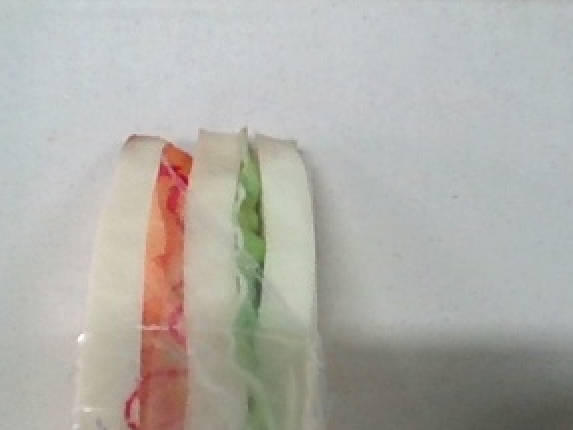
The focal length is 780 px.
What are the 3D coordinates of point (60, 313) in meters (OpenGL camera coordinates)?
(-0.062, -0.027, -0.207)

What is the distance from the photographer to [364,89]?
0.672 ft

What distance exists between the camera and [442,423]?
20.3 centimetres

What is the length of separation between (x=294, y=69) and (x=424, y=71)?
33 millimetres

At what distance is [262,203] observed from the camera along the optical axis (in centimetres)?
17.0

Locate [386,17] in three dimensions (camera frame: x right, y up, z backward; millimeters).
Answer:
(25, 50, -205)

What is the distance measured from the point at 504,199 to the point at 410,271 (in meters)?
0.030

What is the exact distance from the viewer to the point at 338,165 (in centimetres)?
20.5

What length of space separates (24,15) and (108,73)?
0.028 metres

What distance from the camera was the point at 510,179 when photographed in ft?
0.666

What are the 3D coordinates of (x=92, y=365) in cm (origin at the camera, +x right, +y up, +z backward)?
(-3.6, -2.8, -14.1)

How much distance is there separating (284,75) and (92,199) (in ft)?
0.199

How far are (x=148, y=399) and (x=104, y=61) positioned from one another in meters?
0.104

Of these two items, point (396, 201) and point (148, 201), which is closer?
point (148, 201)

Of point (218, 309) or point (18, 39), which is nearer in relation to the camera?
point (218, 309)

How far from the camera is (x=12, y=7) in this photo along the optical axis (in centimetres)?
20.8

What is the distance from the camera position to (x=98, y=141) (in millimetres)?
207

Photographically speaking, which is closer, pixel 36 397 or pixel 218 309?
pixel 218 309

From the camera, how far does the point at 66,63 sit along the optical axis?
207 millimetres

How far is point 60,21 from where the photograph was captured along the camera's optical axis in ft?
0.680

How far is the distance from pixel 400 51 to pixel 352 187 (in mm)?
37
